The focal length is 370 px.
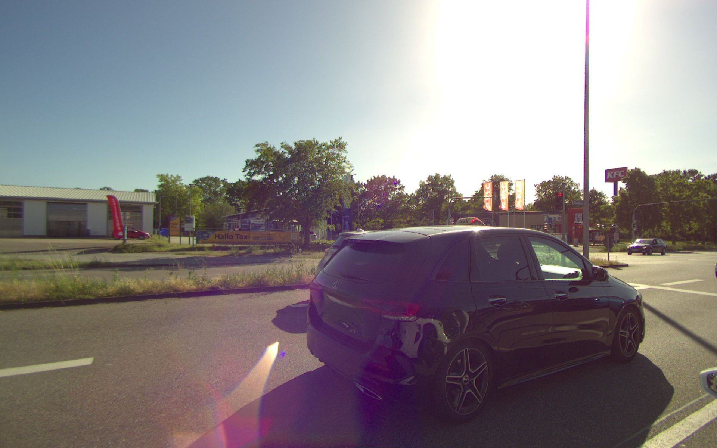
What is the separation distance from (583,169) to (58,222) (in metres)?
55.6

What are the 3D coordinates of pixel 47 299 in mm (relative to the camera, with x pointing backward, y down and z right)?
(-6592, 1252, -5616)

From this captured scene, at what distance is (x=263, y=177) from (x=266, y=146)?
8.05ft

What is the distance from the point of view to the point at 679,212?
5924 cm

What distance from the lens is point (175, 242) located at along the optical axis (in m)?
29.3

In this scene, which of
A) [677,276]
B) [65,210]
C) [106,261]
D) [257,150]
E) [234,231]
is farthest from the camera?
[65,210]

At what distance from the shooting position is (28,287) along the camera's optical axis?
6.86m

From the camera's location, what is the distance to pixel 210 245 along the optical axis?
93.5ft

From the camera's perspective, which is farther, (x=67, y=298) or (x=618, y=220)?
(x=618, y=220)

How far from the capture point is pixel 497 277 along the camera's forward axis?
3207mm

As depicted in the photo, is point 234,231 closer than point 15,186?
Yes

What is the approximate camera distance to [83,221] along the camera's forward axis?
46872mm

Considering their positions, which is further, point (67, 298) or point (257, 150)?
point (257, 150)

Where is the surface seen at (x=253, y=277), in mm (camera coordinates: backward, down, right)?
(-8882, 1185, -2597)

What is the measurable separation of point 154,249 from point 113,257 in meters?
5.50

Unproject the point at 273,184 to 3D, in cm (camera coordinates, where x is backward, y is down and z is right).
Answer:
(-2508, -273, -600)

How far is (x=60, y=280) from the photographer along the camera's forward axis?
7.08 m

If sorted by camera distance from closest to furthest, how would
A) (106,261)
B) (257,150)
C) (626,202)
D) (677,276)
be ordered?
(677,276), (106,261), (257,150), (626,202)

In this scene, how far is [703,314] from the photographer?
677 cm

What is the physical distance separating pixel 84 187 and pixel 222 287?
58.3 meters

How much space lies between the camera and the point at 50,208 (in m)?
44.8

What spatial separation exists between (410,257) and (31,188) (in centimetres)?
6170

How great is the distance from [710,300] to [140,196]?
5726 centimetres
